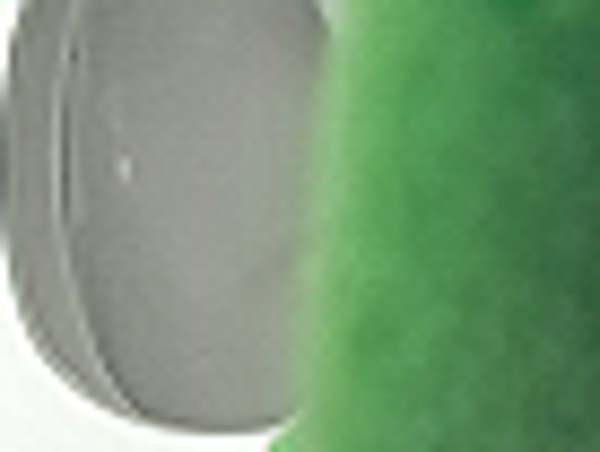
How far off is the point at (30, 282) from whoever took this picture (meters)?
0.439

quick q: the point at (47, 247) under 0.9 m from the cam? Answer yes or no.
Yes.

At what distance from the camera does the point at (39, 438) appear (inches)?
15.0

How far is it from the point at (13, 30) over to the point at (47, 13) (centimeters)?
2.7

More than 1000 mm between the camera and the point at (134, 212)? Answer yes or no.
No.

